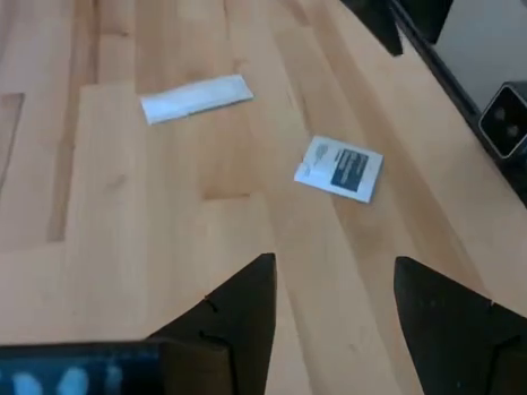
- the matt paper packet near (337, 169) forward separation from the gripper tips along the gripper's axis: 0.173m
